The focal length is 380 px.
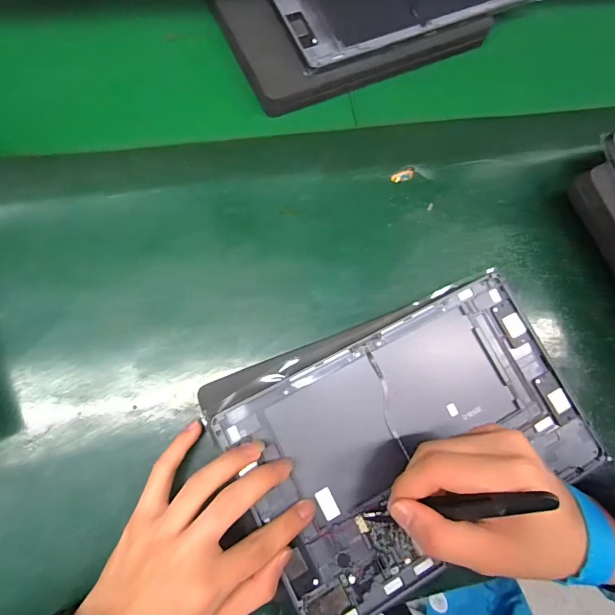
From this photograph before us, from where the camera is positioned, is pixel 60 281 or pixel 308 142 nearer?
pixel 60 281

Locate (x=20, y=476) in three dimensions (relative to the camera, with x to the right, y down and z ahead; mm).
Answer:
(-207, 122, 265)

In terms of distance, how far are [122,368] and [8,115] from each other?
0.32m

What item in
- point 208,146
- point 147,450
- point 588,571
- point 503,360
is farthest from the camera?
point 208,146

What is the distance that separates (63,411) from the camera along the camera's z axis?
0.27m

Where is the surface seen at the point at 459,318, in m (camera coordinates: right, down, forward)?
(0.122, 0.009, 0.311)

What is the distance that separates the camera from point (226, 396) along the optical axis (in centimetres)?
27.3

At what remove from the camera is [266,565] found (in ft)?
0.75

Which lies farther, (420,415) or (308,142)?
(308,142)

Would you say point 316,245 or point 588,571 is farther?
point 316,245

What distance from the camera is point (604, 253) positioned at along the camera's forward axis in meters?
0.33

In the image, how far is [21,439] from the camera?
0.27 m

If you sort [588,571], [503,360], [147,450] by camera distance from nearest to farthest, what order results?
[588,571] < [147,450] < [503,360]

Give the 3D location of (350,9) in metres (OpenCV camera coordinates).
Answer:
(0.040, -0.279, 0.371)

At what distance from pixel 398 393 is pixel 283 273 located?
13.4 centimetres

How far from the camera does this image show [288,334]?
309 millimetres

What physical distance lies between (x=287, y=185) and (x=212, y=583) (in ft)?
0.97

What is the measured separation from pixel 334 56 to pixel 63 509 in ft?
1.42

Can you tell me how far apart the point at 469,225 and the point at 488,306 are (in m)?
0.09

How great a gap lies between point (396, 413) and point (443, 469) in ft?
0.26

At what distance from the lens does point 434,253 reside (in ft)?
1.14

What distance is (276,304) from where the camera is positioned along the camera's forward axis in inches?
12.42

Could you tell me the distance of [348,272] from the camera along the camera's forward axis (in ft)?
1.08
